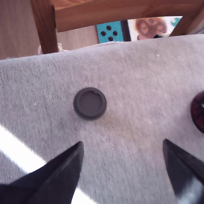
The actual distance between point 83,172 and the capsule at pixel 90,103 is close to 0.08 m.
Between the tablecloth at pixel 147,85 and point 145,165, the distance is 0.11 m.
Point 107,117 and point 40,93 sit about 0.08 m from each other.
Of the two, the tablecloth at pixel 147,85 and the capsule at pixel 90,103, the farther is the tablecloth.
Point 107,117 sits 0.24 m from the camera.
Checking point 107,102 against point 82,38, the farther from the camera turns out to be point 82,38.
In this image, the depth of point 149,163 is roughly 0.24 m.
